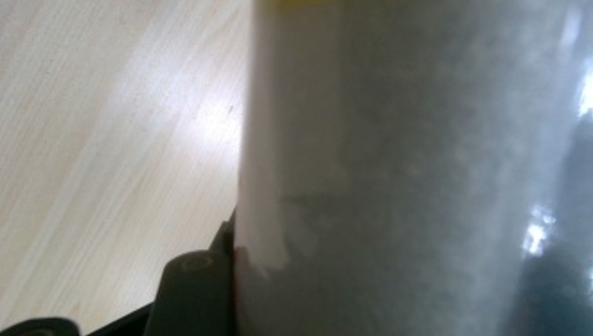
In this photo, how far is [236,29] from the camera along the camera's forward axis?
0.318m

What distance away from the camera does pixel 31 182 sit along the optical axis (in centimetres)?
20.2

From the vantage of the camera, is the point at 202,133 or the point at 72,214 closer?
the point at 72,214

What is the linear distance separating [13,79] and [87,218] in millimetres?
106

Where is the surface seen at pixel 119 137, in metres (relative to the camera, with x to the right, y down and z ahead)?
(-0.108, -0.019, 0.247)

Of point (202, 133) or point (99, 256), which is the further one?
point (202, 133)

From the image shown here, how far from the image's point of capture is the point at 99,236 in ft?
0.891

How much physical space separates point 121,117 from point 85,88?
0.035 metres

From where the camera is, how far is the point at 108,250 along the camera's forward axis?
288 mm

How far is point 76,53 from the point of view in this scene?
0.193m

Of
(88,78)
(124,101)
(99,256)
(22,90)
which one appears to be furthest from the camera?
(99,256)

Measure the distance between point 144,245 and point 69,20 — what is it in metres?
0.199

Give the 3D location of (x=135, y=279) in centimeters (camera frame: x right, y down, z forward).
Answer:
(-13.7, 9.6, 34.2)

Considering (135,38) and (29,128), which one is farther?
(135,38)

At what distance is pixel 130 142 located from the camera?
258 millimetres

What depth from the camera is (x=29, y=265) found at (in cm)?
22.5

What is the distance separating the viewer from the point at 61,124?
204mm

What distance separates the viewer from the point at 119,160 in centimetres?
25.6

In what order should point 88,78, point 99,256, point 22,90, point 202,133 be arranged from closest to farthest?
point 22,90
point 88,78
point 99,256
point 202,133

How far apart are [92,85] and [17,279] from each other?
0.114 meters

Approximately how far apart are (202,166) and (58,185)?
153 mm

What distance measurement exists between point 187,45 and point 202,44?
15 mm

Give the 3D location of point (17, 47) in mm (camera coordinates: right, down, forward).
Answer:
(-114, -49, 167)
